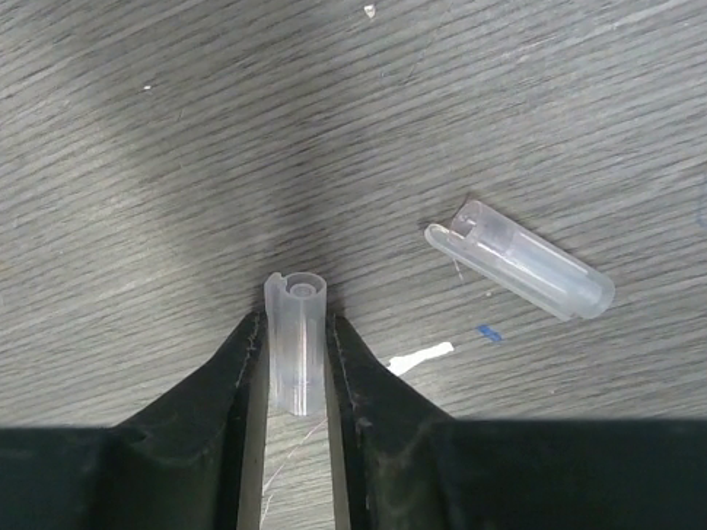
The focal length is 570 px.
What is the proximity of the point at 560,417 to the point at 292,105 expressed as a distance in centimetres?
11.7

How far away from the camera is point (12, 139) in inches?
4.71

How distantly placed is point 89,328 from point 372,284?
77mm

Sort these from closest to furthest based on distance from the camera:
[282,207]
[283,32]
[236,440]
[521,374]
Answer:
[236,440] → [283,32] → [282,207] → [521,374]

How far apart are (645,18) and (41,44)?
0.388 ft

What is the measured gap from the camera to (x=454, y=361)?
0.16 m

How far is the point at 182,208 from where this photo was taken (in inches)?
5.14

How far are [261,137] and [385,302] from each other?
2.05 inches

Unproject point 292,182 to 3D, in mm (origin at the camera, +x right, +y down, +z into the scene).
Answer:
(-14, -19, 128)

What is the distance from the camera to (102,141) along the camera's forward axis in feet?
0.40

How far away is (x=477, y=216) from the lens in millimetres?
130

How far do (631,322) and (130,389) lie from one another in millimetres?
137

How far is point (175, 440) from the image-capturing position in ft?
0.23

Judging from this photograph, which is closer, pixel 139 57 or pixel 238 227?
pixel 139 57

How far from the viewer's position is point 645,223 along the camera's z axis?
0.14m

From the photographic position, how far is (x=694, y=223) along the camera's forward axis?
137mm

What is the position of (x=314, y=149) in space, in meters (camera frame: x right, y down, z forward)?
(-0.009, -0.025, 0.124)

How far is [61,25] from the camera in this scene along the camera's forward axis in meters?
0.11

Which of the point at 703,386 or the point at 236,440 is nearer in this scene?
the point at 236,440

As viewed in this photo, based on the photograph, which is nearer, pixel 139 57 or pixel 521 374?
pixel 139 57

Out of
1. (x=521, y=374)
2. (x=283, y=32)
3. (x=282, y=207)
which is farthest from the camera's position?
(x=521, y=374)

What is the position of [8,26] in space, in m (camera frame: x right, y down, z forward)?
(-0.069, -0.048, 0.107)

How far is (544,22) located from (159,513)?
0.11m
